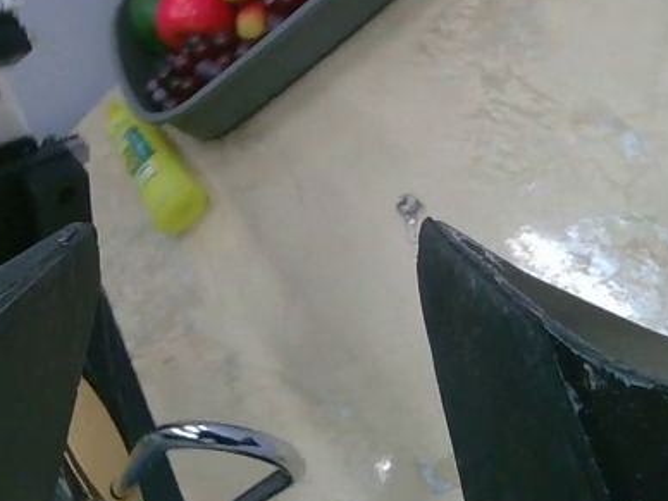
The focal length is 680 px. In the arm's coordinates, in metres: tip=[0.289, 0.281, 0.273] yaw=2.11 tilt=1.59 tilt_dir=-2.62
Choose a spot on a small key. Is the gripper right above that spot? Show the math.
Small key: at (410, 209)
Spot straight below the gripper: (582, 492)
Gap right in the image ≈ -0.055 m
Gap up in the image ≈ 0.179 m
Image right, in the arm's axes = (cos(yaw), sin(yaw)) = (cos(2.11), sin(2.11)) = (-0.513, 0.858)
Image up, in the arm's axes = (-sin(yaw), cos(yaw)) = (-0.858, -0.513)
Move = gap right × image right + gap up × image up = -0.055 × (-0.513, 0.858) + 0.179 × (-0.858, -0.513) = (-0.125, -0.139) m
Target = tip + move = (0.289, 0.281) + (-0.125, -0.139) = (0.164, 0.142) m
Length of the move = √((-0.125)² + (-0.139)²) = 0.187 m
Lined up (within 0.02 m)? 0.187 ≥ 0.02, so no
